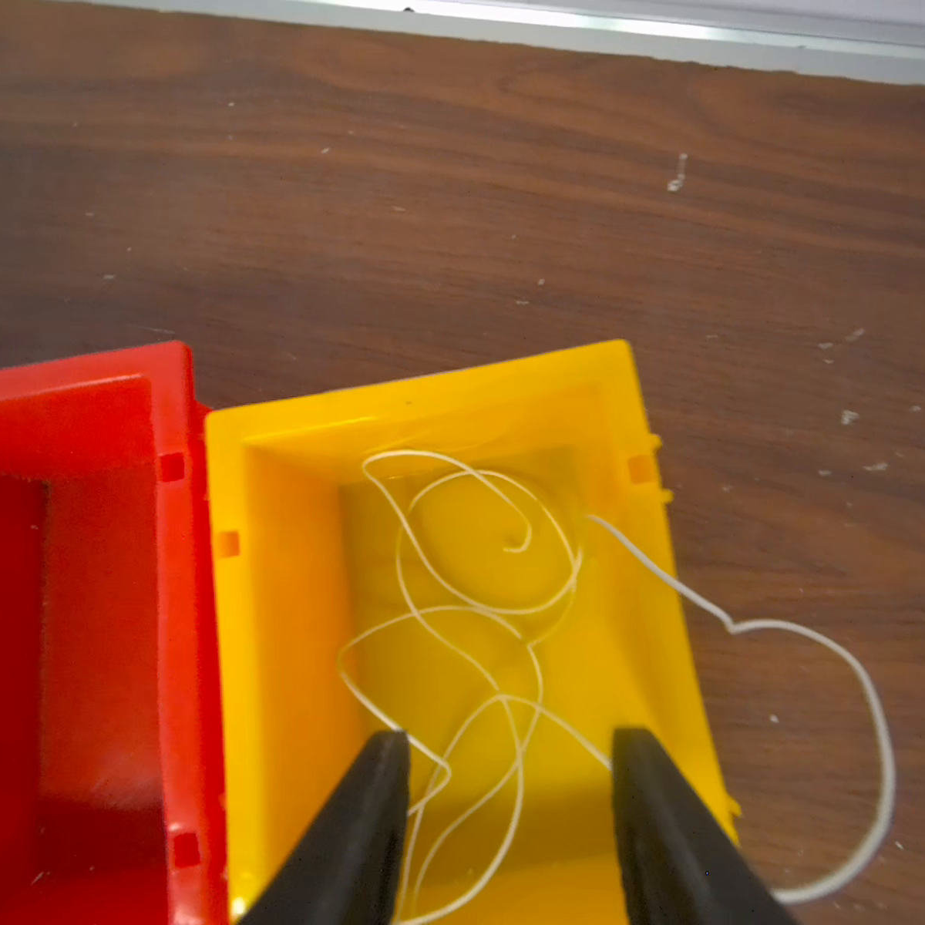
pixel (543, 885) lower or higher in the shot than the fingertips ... lower
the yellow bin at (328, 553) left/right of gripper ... left
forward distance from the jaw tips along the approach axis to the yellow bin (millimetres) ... 96
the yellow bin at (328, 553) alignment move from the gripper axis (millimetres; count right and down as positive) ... [-60, 26]
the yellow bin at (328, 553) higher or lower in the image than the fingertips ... higher
